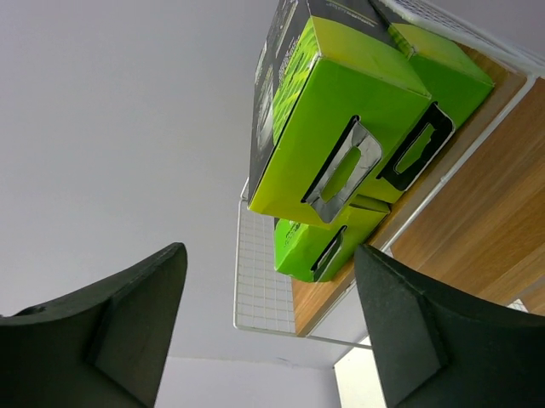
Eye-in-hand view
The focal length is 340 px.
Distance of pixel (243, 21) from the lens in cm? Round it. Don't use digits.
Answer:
Thirty-eight centimetres
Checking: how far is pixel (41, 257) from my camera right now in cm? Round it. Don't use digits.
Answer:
Sixty centimetres
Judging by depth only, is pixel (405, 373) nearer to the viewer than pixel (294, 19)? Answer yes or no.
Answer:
Yes
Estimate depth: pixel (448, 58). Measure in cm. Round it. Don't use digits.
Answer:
Seventeen centimetres
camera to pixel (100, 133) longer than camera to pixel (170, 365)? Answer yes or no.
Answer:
No
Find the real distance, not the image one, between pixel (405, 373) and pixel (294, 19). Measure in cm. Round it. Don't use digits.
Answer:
Nineteen centimetres
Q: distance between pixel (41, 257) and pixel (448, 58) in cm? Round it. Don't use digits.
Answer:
Sixty-nine centimetres
